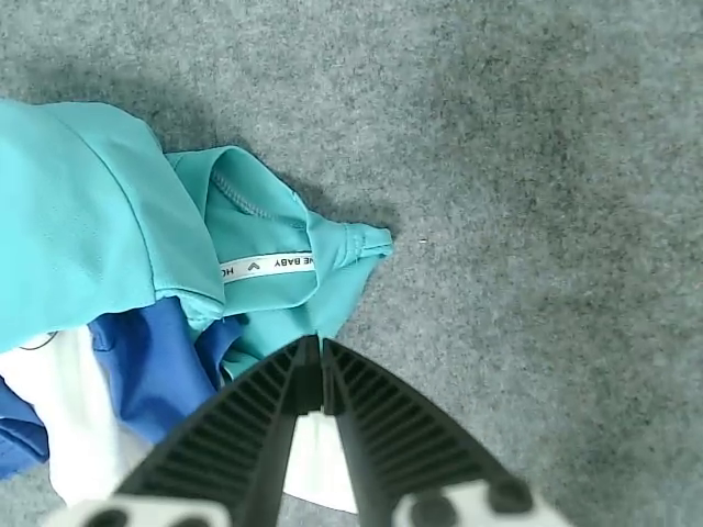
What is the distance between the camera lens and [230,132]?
26.0cm

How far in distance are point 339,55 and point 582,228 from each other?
5.91 inches

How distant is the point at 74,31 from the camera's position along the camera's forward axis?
10.41 inches

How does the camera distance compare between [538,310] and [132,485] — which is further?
[538,310]

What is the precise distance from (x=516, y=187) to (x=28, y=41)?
10.68 inches

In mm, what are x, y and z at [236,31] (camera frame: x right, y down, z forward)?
(-58, -120, 256)

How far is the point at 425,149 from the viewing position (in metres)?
0.252

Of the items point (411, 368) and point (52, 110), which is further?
point (411, 368)

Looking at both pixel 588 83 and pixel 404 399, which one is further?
pixel 588 83

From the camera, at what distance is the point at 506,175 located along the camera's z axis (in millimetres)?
250

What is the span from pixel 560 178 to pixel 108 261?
208 millimetres

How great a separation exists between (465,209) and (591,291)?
0.076m

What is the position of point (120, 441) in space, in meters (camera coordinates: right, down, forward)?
(-0.094, 0.072, 0.204)

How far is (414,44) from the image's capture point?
0.249m

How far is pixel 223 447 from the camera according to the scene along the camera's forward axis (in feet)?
0.292

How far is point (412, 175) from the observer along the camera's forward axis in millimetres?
254

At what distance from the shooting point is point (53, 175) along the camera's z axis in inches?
7.34

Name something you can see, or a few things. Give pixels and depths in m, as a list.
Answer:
- crumpled teal shirt [100, 220]: 0.185 m
